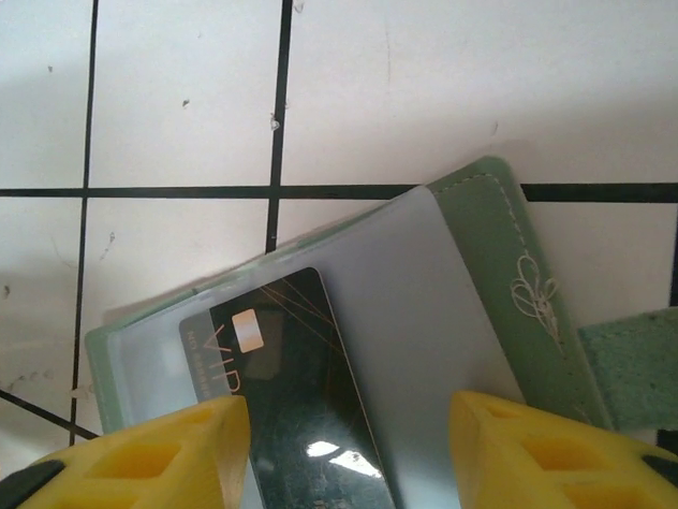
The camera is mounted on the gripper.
Taking depth into account, the dark card seen at (295, 395) and the card holder seen at (499, 265) are 6.2 centimeters apart.
The dark card seen at (295, 395) sits 11.4 centimeters from the camera.
Between the card holder seen at (499, 265) and pixel (183, 438), the greater distance from the camera belongs to the card holder seen at (499, 265).
In camera coordinates, pixel (429, 368) has a depth of 10.0 centimeters.
The camera sees pixel (369, 473) at a depth of 10.4 centimeters.
Between pixel (271, 160) and pixel (648, 420), the one more in the foreground is pixel (648, 420).
